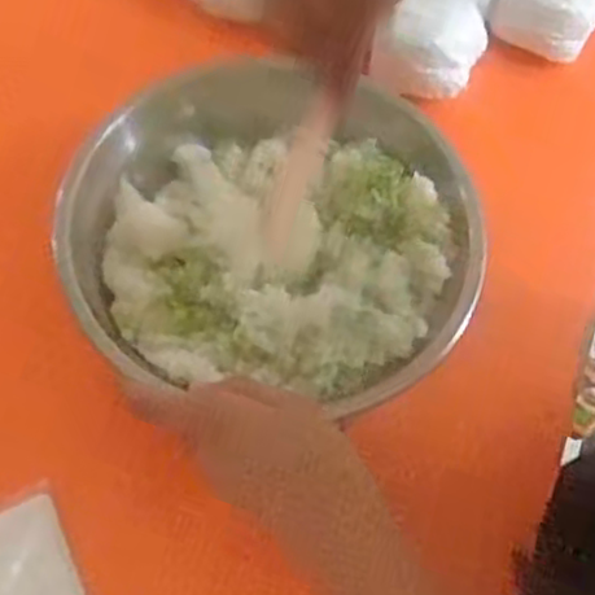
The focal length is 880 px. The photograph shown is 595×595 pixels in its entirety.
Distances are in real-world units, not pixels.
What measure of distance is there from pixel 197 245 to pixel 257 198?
0.156 ft

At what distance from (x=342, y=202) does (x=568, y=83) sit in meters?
0.262

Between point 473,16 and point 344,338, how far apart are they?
0.911ft

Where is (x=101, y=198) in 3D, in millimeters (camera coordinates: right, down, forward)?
(-117, -58, 518)

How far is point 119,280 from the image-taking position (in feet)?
1.631

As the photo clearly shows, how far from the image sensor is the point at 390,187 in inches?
20.18

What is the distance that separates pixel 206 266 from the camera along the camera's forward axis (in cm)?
49.7

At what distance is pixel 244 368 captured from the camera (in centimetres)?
46.9

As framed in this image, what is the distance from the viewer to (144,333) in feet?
1.557

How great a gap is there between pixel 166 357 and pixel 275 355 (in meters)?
0.057

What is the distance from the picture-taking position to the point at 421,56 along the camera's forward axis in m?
0.579

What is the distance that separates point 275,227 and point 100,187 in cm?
10.8

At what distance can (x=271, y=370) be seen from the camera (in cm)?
47.1

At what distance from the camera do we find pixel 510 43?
0.637m

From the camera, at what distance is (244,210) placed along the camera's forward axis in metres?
0.517

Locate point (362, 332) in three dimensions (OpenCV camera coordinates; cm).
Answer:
(3.4, 1.8, 47.4)

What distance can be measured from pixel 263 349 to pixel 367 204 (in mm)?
111

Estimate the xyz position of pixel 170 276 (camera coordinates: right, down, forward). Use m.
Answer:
(-0.071, -0.012, 0.491)
